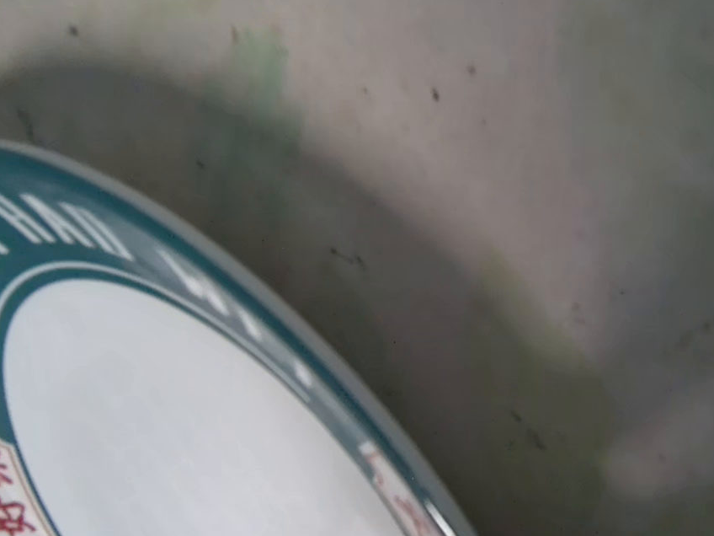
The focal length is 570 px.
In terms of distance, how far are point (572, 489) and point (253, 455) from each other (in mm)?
63

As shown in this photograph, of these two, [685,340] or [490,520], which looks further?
[490,520]

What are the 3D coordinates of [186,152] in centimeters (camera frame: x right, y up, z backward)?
(-2.6, 1.7, -10.3)

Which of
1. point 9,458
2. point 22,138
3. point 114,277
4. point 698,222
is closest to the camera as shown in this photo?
point 698,222

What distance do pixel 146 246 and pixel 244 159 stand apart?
0.72 inches

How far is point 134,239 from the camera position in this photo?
94mm

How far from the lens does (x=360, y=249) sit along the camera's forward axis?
0.088 meters

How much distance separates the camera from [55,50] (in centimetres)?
11.4

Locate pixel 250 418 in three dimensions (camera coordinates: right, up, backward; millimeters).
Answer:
(-18, -26, -112)

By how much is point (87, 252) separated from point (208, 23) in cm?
4.3

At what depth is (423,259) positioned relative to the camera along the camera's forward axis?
8.1 cm

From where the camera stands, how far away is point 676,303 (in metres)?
0.060

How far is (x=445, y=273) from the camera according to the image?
0.260 ft

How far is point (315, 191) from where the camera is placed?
8.9 cm

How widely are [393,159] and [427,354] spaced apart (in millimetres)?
28

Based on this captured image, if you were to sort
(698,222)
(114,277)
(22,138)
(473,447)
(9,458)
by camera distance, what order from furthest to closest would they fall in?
(9,458) > (22,138) > (114,277) > (473,447) > (698,222)

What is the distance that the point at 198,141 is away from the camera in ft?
0.331

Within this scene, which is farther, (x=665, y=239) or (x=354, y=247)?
(x=354, y=247)

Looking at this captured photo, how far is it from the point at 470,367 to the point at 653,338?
0.091 feet

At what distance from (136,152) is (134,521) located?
8.9 cm

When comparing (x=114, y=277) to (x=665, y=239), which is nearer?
(x=665, y=239)

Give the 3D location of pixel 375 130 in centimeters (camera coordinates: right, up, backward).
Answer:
(0.3, 1.7, -7.9)

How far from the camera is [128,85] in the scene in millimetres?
106
